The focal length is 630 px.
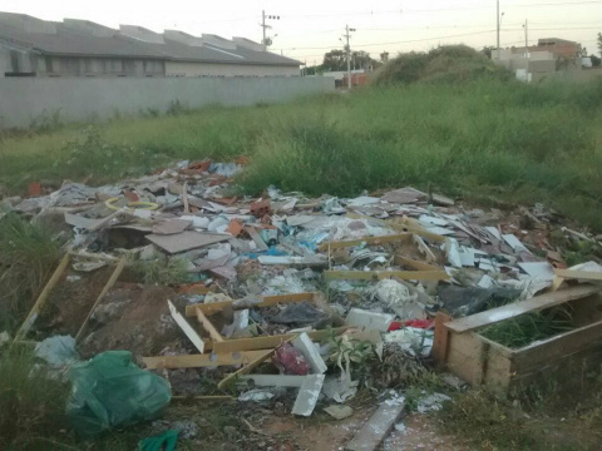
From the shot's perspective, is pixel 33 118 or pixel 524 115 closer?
pixel 524 115

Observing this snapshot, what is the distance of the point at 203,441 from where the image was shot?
332 cm

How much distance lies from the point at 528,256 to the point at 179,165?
614 centimetres

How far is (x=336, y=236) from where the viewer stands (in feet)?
20.4

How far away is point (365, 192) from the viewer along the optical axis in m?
8.01

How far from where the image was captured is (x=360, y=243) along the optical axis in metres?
5.91

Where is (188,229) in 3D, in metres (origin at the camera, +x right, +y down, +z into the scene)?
(-1.14, 0.04, 6.49)

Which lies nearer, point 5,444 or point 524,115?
point 5,444

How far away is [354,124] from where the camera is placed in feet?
39.7

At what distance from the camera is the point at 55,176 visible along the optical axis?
395 inches

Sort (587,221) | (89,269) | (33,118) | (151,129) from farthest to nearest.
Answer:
1. (33,118)
2. (151,129)
3. (587,221)
4. (89,269)

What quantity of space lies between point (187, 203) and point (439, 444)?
16.8ft

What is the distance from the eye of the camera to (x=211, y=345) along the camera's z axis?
4.09 metres

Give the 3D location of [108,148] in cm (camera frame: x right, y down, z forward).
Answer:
(-330, -133, 1108)

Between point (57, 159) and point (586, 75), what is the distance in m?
16.9

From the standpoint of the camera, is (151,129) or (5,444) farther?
(151,129)

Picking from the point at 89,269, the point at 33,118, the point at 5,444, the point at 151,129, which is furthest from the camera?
the point at 33,118

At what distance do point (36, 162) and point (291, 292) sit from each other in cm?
760

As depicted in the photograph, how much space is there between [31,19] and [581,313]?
27617 mm

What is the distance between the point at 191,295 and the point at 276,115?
947 cm

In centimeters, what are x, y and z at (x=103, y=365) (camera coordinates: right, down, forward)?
(-102, 72, 334)

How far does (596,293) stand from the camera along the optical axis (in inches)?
169

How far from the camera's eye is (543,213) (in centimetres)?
748
